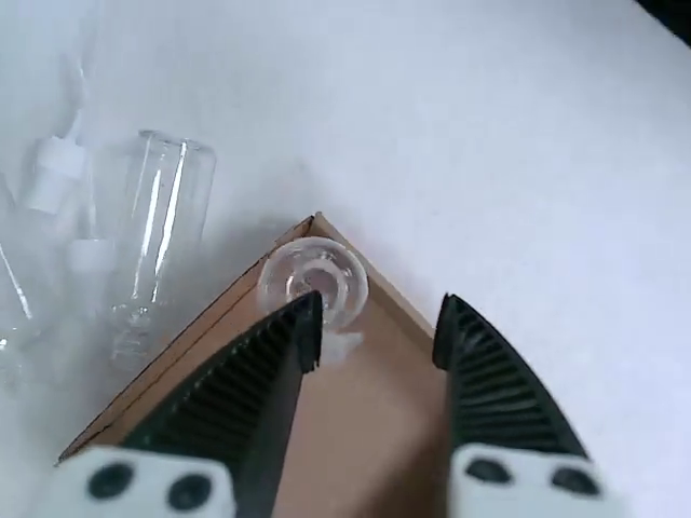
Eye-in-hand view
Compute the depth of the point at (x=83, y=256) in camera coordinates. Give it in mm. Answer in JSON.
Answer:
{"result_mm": 262}
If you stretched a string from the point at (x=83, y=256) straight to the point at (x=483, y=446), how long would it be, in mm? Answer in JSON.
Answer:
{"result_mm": 247}
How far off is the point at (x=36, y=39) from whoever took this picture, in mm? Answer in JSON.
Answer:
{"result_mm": 281}
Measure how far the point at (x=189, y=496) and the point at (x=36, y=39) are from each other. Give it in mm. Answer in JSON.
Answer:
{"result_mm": 314}
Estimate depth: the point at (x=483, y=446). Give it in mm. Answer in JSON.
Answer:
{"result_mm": 84}
